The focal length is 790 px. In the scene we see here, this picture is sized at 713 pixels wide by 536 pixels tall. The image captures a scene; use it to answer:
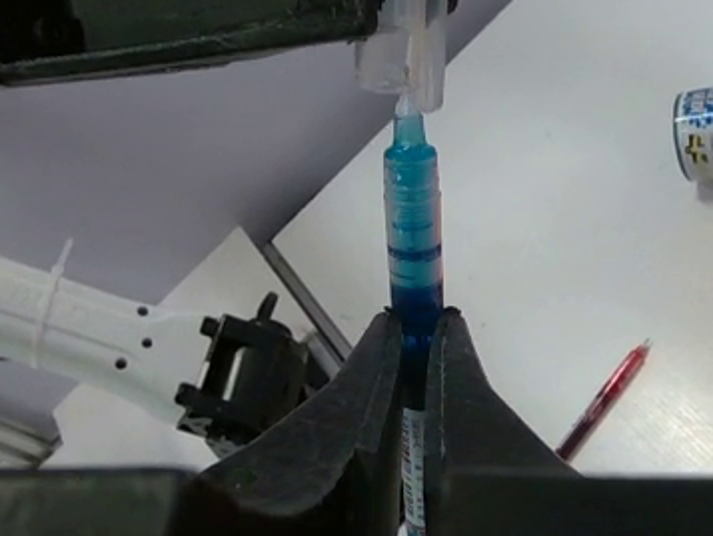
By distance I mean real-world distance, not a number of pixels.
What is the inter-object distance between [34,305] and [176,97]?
1.024 ft

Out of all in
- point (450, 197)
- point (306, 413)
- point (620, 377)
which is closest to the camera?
point (306, 413)

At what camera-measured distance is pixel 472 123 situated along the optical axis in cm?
72.1

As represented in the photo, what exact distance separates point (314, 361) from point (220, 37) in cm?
54.5

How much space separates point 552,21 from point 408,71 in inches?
26.21

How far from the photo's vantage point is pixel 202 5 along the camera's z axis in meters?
0.14

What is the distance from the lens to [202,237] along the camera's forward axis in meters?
0.83

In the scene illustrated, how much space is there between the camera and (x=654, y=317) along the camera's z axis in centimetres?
51.4

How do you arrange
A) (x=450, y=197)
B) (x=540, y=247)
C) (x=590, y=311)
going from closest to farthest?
(x=590, y=311)
(x=540, y=247)
(x=450, y=197)

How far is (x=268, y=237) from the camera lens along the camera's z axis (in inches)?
33.83

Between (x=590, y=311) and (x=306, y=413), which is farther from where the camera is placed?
(x=590, y=311)

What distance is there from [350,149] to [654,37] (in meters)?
0.34

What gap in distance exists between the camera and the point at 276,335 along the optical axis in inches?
20.96

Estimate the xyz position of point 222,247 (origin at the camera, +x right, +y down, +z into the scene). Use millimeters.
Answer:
(-137, -22, 836)

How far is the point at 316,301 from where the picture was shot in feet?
2.37

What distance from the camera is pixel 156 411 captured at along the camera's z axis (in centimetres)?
51.5

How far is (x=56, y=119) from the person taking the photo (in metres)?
0.71

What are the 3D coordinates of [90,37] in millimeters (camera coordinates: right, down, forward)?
(-51, -45, 157)

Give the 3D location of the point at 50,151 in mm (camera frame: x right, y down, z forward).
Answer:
(-267, -104, 721)

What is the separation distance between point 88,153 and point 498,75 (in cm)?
38.4

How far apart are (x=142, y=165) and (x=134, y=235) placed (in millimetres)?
74

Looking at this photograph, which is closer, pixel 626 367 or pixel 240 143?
pixel 626 367

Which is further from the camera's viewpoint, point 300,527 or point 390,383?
point 390,383
